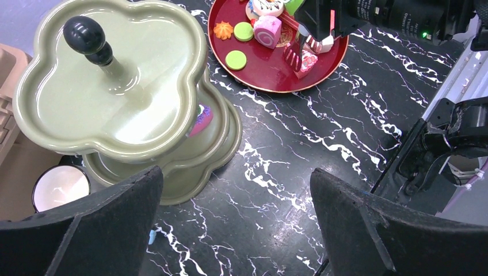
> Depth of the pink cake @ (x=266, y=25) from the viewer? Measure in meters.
0.487 meters, roughly.
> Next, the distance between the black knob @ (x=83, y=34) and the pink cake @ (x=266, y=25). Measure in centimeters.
Best guess: 37.2 centimeters.
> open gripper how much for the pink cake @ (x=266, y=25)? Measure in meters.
Just about 0.058 meters.
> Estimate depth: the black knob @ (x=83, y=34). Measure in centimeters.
Estimated at 19.2 centimeters.
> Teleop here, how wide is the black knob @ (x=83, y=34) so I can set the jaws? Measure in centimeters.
Probably around 2.7 centimeters.
